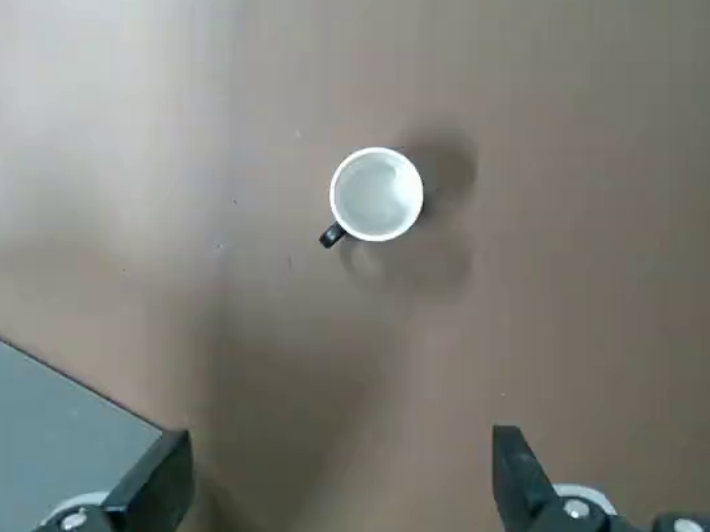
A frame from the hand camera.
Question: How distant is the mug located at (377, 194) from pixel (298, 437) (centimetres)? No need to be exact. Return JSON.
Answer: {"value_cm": 31}

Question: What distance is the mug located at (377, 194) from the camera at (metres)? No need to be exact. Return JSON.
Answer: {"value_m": 0.59}

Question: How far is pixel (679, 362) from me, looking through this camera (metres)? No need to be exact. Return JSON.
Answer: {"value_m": 0.62}

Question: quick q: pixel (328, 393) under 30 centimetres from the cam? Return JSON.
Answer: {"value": false}

